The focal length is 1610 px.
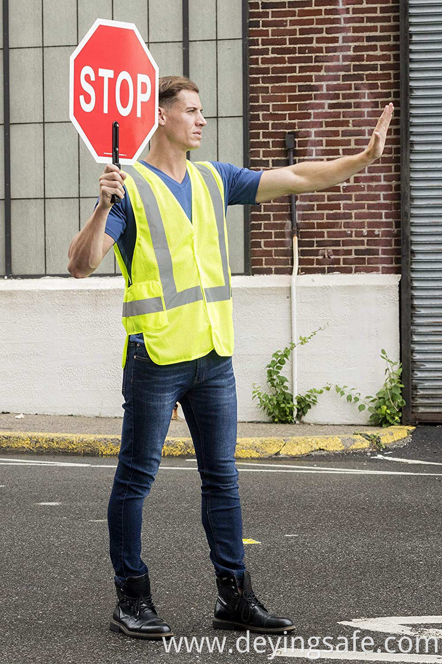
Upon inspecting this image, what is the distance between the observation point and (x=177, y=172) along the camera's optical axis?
254 inches

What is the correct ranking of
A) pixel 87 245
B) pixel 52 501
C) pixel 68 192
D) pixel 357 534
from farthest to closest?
pixel 68 192 → pixel 52 501 → pixel 357 534 → pixel 87 245

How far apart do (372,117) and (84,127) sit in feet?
10.9

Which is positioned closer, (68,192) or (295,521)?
(295,521)

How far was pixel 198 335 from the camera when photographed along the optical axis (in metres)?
6.27

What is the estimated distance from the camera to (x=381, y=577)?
773 centimetres

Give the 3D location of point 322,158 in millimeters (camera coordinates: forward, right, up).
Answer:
(17543, 1108, 1896)

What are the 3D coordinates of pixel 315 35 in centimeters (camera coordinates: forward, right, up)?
(1758, 104, 324)

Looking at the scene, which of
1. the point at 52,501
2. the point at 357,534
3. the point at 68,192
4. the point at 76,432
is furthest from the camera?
the point at 68,192

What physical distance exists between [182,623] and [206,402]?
94cm

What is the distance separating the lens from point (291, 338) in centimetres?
1764

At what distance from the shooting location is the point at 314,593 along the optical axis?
7.27 m

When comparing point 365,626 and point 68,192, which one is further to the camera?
point 68,192

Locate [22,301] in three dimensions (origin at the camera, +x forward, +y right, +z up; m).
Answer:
(18.61, -2.30, 0.35)

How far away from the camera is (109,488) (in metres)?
11.8

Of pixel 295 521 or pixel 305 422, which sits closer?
pixel 295 521

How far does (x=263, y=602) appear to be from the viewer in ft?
23.2

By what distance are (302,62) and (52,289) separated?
386 cm

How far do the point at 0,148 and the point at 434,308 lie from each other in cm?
559

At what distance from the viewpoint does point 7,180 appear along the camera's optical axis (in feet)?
62.5

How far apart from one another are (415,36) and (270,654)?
479 inches

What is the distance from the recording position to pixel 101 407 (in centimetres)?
1834

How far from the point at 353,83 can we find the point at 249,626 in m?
12.0
